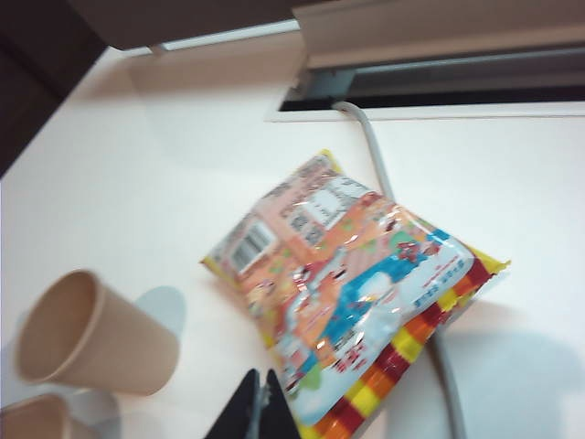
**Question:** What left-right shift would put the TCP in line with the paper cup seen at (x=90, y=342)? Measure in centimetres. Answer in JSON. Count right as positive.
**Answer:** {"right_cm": -12.0}

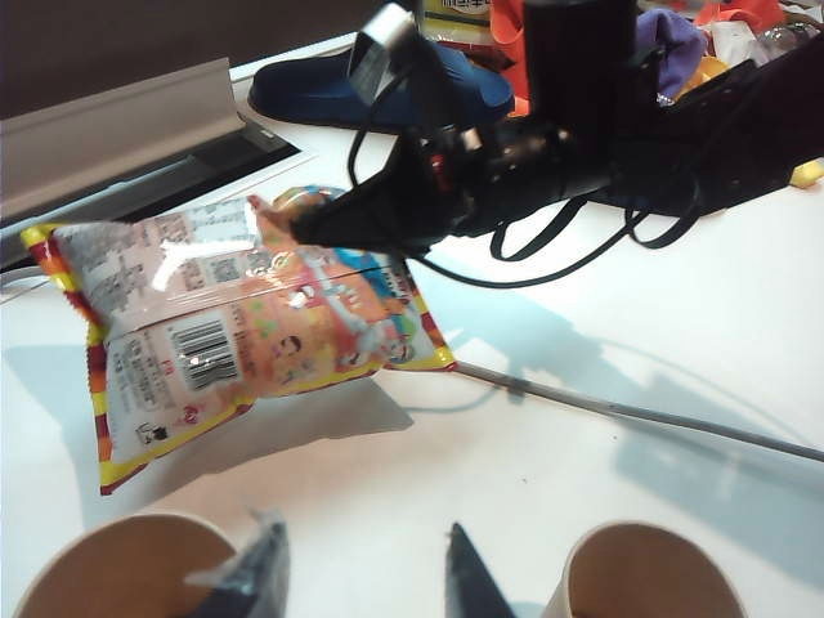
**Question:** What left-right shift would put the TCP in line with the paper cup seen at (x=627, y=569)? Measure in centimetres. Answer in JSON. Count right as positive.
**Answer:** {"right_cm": 10.1}

